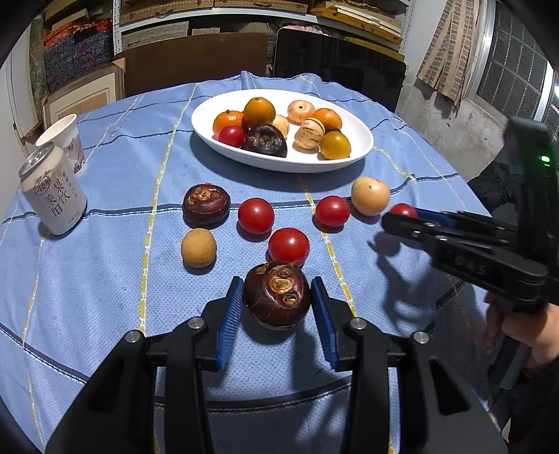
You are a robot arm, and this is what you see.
If you start at the small red tomato located at (x=257, y=216) and move toward the dark maroon fruit located at (x=276, y=290) in the picture, do you go down or up? Down
To move the dark maroon fruit located at (x=276, y=290) onto the spot where the white plate located at (x=297, y=163) is, which way and how far in camera left/right, up/down and forward/back? 2 cm right; 10 cm up; 9 cm forward
For the dark maroon fruit located at (x=276, y=290) to reach the small red tomato located at (x=257, y=216), which depth direction relative to the camera is needed: farther or closer? Farther
With fingers that open to 6 cm, is the small red tomato located at (x=257, y=216) too wide for the gripper to close around it? Return a boolean. False
